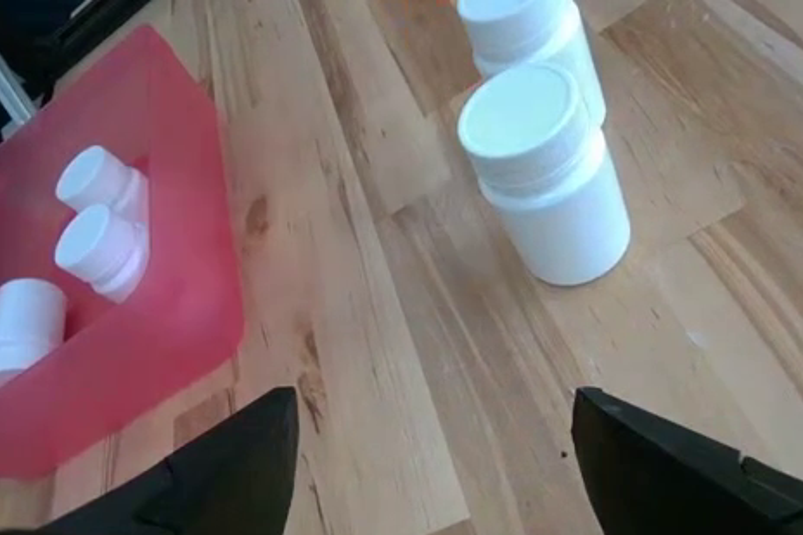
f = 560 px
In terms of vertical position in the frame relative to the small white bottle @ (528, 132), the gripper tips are further down.
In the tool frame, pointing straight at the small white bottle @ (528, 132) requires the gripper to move up.
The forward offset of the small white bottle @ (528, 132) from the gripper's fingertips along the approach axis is 6.6cm.
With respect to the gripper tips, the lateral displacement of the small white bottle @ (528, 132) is 2.7cm right.
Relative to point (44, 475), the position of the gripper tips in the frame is higher.
